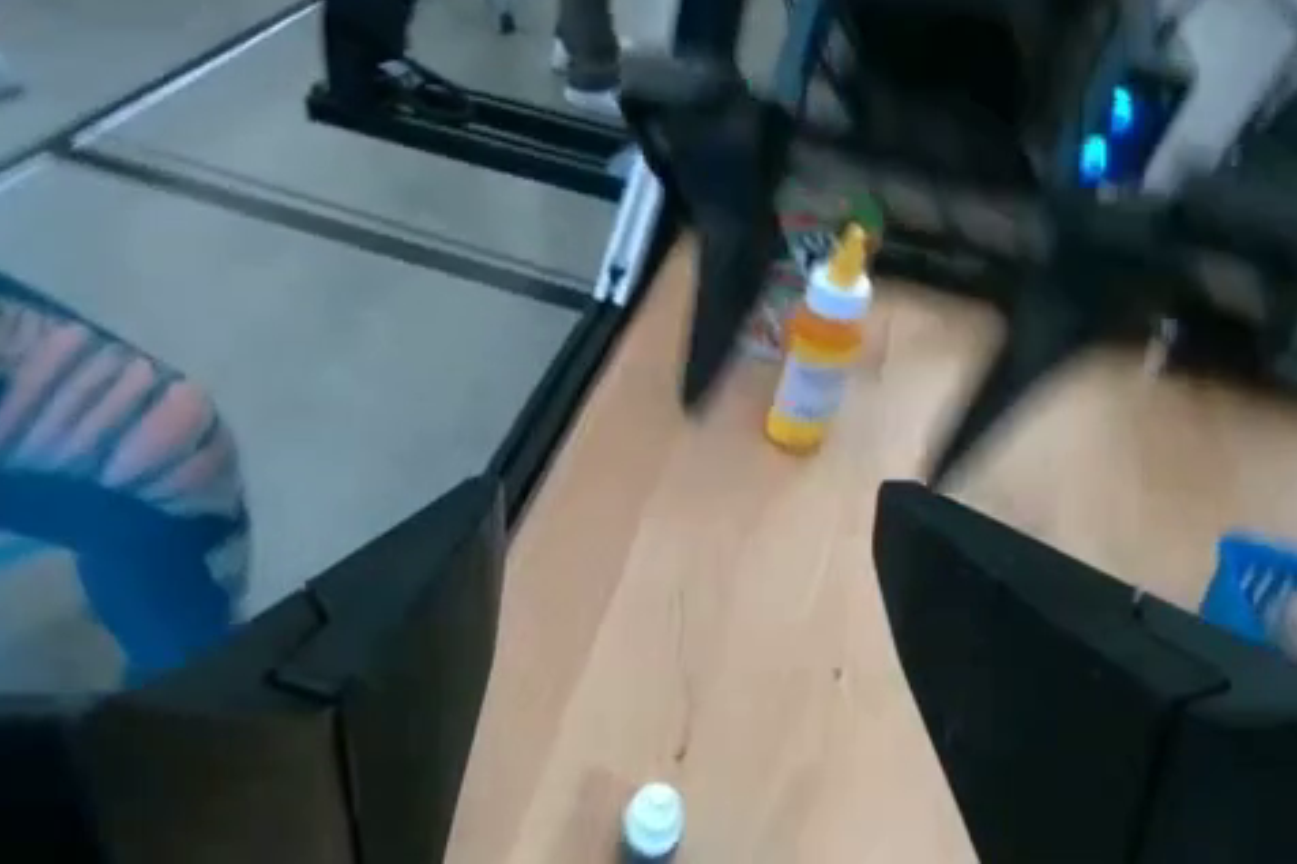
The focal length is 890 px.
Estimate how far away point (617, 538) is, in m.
0.40
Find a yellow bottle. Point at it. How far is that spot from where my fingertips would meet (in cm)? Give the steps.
Where the fingertips would meet: at (702, 521), depth ≈ 10.9 cm
Yellow bottle: at (824, 331), depth ≈ 40.2 cm
Forward = object depth - fingertip depth = 40.2 - 10.9 = 29.3 cm
Right of the fingertips ≈ 8.3 cm
Down from the fingertips ≈ -3.6 cm
Distance = √(forward² + right² + down²) = √(29.3² + 8.3² + (-3.6)²) = 30.7 cm
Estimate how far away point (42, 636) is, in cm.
119.4
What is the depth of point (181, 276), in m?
1.84
